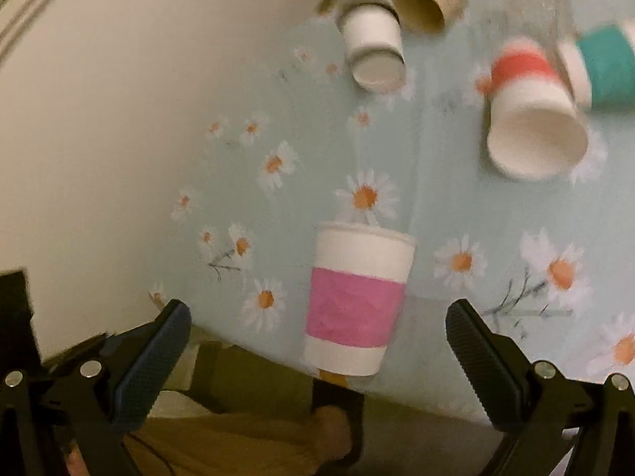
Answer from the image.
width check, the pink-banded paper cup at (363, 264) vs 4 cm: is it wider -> yes
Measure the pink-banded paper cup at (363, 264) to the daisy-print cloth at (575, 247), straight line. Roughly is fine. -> 15 cm
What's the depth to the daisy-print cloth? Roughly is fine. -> 16 cm
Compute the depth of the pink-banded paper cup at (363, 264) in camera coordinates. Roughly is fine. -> 18 cm
